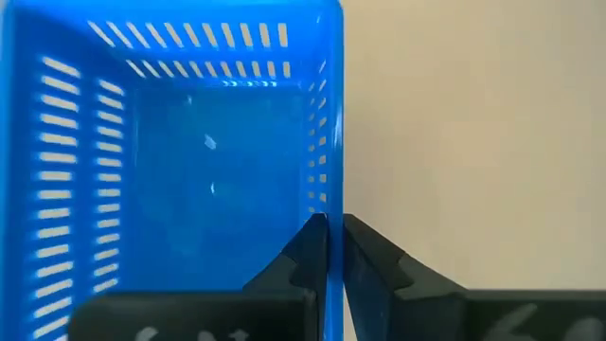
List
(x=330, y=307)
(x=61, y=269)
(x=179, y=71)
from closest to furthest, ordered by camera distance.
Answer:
(x=330, y=307) → (x=61, y=269) → (x=179, y=71)

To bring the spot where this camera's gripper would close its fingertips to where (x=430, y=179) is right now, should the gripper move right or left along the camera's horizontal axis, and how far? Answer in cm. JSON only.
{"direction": "right", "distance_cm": 6.0}

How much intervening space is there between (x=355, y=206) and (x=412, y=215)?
32mm

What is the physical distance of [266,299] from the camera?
35 millimetres

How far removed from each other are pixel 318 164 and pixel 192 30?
0.08 meters

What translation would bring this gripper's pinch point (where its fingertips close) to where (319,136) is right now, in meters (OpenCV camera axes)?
(-0.004, -0.034, 0.017)

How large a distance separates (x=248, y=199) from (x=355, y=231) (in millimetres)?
91

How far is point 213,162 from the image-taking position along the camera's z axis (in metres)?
0.17

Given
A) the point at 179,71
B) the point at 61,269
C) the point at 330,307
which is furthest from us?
the point at 179,71

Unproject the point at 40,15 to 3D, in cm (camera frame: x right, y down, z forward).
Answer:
(-10.2, -6.0, 11.6)

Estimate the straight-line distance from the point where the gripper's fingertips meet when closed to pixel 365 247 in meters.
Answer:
0.03

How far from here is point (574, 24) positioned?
17.9 centimetres

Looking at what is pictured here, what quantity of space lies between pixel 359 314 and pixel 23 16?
15.4 cm

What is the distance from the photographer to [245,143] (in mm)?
168

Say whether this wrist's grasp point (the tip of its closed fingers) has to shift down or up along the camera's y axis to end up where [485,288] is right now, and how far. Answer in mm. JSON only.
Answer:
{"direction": "down", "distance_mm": 45}

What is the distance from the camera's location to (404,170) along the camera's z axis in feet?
0.56

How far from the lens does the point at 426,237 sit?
17.0cm

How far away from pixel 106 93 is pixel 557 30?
252mm

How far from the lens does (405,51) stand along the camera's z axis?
0.17 m

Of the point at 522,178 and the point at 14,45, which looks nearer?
the point at 14,45

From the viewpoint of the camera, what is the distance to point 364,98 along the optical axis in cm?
17.2

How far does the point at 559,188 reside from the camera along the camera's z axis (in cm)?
17.4

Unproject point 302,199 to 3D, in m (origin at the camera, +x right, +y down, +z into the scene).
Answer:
(-0.002, 0.014, 0.164)

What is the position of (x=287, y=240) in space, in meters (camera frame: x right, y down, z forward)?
(-0.010, 0.036, 0.166)

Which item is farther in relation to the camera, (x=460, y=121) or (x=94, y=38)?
(x=460, y=121)

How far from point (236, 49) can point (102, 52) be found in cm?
6.3

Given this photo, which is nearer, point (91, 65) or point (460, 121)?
point (91, 65)
